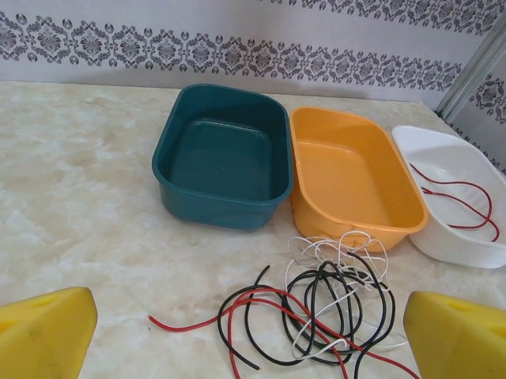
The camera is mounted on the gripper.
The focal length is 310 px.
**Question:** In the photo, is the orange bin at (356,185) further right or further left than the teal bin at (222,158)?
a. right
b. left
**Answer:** a

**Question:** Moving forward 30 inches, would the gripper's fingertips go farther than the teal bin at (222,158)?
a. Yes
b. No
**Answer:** a

